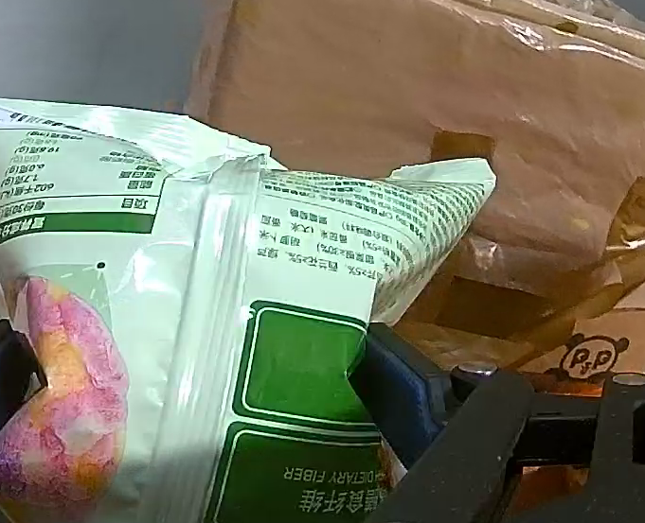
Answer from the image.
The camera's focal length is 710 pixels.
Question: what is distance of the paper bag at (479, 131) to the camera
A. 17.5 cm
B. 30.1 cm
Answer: B.

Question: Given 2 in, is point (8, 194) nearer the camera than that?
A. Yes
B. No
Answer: B.

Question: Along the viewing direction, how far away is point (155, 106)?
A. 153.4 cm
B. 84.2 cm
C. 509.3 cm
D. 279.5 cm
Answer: A.

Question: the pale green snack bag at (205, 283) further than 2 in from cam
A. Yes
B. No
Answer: A.

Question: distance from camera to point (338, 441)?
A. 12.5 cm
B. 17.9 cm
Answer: A.

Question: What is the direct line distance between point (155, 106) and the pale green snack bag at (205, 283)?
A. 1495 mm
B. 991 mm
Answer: A.

